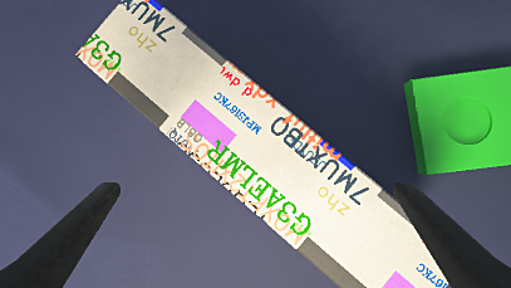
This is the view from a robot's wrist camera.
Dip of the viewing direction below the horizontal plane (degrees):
85
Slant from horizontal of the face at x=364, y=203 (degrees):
0
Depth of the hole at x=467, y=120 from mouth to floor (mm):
4
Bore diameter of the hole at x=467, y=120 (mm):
27
